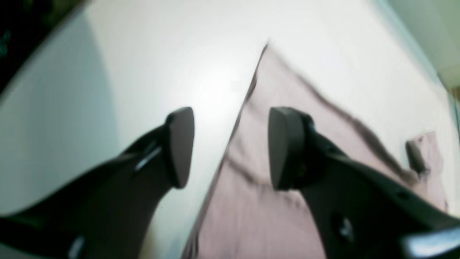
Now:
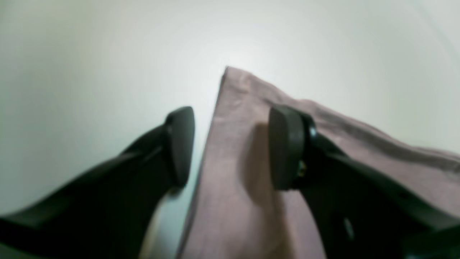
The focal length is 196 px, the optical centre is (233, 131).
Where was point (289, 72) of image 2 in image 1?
[292, 60]
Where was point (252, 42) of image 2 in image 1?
[281, 45]
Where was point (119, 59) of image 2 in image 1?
[235, 31]
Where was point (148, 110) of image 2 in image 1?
[243, 52]
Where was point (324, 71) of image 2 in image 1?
[305, 65]
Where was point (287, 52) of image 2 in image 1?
[292, 53]
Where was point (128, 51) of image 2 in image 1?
[238, 29]
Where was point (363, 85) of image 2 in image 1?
[318, 76]
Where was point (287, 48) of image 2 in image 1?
[292, 52]
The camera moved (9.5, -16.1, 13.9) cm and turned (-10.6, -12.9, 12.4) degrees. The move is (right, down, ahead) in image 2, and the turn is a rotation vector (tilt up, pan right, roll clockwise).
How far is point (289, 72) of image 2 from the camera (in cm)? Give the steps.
Same point in image 1: (292, 60)
Lens distortion: small
Without the rotation = (292, 60) rotated by (10.6, 12.9, -12.4) degrees = (328, -13)
Parallax in y = -13 - 72 = -85 px
Pixels from centre = -13 - 131 = -144 px
Depth = (focal length * move down - pixels from centre * move ahead) / parallax = (196 * (-16.1) - (-144) * 13.9) / (-85) = (-3155.6 - (-2001.6)) / (-85) = -1154 / (-85) = 13.6 cm
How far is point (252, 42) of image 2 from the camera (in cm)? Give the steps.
Same point in image 1: (281, 45)
Lens distortion: small
Without the rotation = (281, 45) rotated by (10.6, 12.9, -12.4) degrees = (311, -28)
Parallax in y = -28 - 42 = -70 px
Pixels from centre = -28 - 131 = -159 px
Depth = (focal length * move down - pixels from centre * move ahead) / parallax = (196 * (-16.1) - (-159) * 13.9) / (-70) = (-3155.6 - (-2210.1)) / (-70) = -945.5 / (-70) = 13.5 cm
